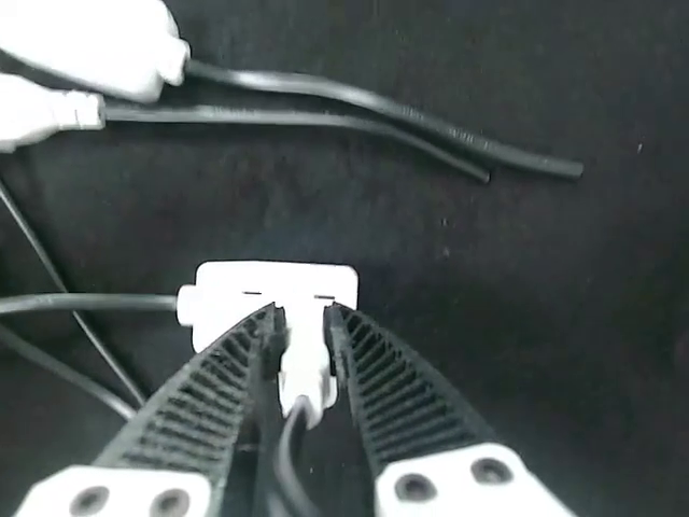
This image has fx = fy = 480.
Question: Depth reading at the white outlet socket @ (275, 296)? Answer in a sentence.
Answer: I'd say 0.144 meters.

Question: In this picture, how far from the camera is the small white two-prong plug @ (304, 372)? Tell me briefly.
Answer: About 0.119 meters.

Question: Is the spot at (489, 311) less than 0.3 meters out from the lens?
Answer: yep

